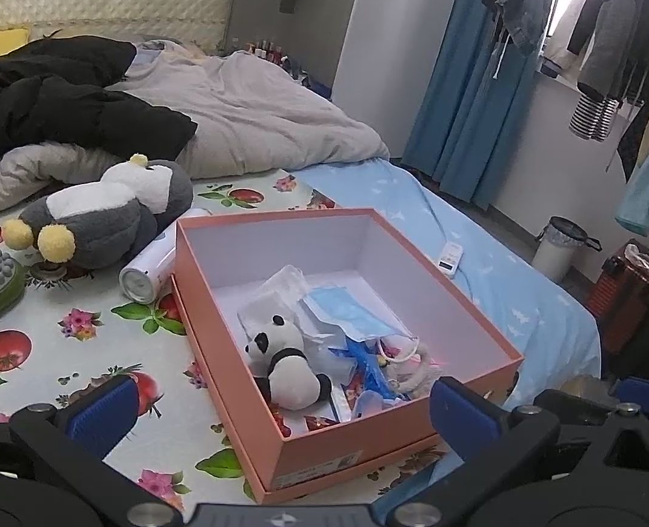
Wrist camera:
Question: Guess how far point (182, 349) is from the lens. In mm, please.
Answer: It's roughly 541 mm from the lens.

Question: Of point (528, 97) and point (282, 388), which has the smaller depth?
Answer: Looks like point (282, 388).

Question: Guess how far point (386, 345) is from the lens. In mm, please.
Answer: Estimated at 590 mm.

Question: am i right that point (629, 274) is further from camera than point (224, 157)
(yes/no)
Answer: yes

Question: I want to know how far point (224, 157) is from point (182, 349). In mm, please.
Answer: That's roughly 502 mm.

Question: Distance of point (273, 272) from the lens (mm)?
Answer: I'd say 686 mm.

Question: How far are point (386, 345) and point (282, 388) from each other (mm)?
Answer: It's about 172 mm.

